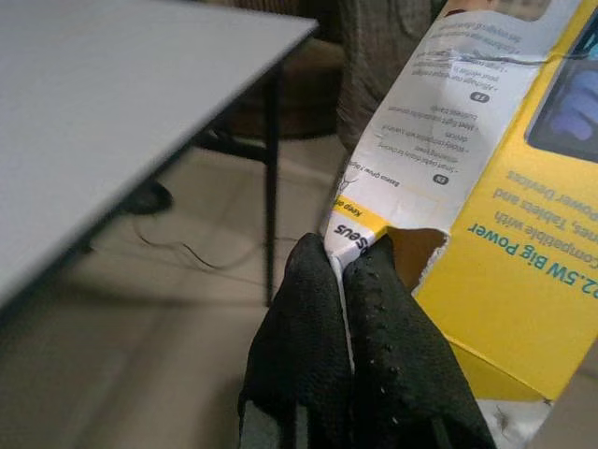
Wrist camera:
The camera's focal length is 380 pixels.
The camera's distance to the surface at 346,129 comes out to 1017 mm.
As the crow flies, the surface at 555,238 to the surface at 498,348 is 30 mm.
From the viewpoint of this photo, the surface at 498,348 is 87 mm away.
When the surface at 490,303 and the surface at 167,113 are compared by camera distance, the farther is the surface at 167,113.
Seen from the camera, the surface at 555,238 lies at a depth of 91 mm.
